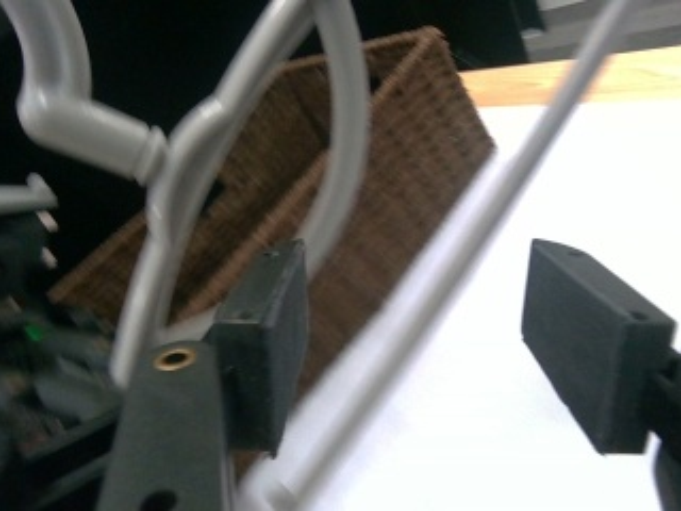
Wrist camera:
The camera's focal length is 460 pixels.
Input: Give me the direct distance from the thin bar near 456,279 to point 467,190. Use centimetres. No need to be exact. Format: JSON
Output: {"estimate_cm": 10}
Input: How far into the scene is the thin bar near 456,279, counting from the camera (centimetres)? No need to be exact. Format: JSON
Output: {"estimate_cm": 34}
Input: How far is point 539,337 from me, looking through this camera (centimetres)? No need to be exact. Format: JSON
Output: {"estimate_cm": 9}
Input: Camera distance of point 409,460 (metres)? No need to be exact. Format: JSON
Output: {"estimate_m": 0.27}
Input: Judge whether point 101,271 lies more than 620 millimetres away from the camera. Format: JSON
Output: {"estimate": false}
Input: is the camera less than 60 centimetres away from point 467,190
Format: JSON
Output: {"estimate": true}
